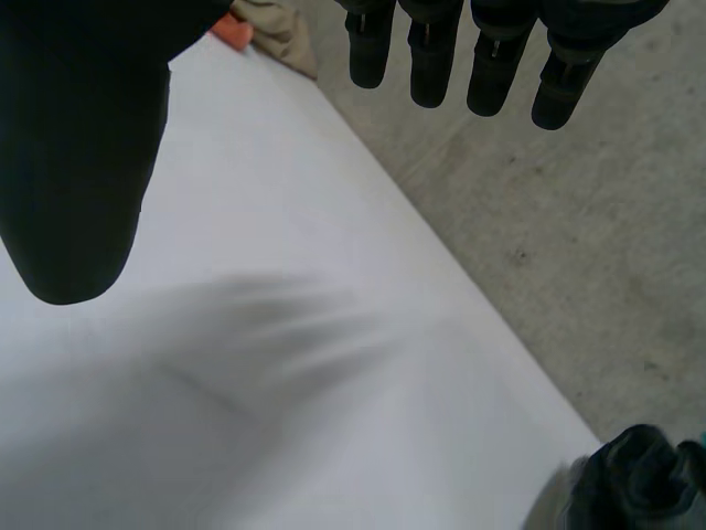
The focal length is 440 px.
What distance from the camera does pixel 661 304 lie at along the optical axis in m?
0.520

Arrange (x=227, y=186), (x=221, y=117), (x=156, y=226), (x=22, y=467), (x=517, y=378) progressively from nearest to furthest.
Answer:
(x=22, y=467), (x=156, y=226), (x=227, y=186), (x=221, y=117), (x=517, y=378)

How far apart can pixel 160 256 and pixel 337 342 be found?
0.120m

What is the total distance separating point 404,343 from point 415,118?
451mm

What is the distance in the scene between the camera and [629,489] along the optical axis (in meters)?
0.258

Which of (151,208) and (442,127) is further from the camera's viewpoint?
(442,127)

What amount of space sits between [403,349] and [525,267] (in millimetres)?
339

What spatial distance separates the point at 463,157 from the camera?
64.6 cm

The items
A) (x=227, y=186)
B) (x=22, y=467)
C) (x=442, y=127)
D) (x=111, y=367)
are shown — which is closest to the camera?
(x=22, y=467)

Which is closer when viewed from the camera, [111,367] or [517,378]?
[111,367]

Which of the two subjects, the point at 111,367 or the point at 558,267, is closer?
the point at 111,367

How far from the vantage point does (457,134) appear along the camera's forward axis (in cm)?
65.0

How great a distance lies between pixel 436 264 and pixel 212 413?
415 mm

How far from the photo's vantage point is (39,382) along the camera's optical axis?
14.6cm

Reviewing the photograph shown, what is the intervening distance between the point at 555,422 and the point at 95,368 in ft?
1.563

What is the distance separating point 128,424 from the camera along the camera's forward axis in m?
0.158

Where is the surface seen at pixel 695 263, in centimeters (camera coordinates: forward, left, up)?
(50.3, -40.5, -0.2)

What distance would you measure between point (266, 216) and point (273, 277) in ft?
0.212

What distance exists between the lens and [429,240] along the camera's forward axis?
24.39 inches

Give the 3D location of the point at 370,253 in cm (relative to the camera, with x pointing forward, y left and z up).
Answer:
(42.3, -2.0, 0.8)

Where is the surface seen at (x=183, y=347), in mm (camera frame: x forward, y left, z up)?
(197, 75, -39)

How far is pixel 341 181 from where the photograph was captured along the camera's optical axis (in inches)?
19.87

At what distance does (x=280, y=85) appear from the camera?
60.7cm
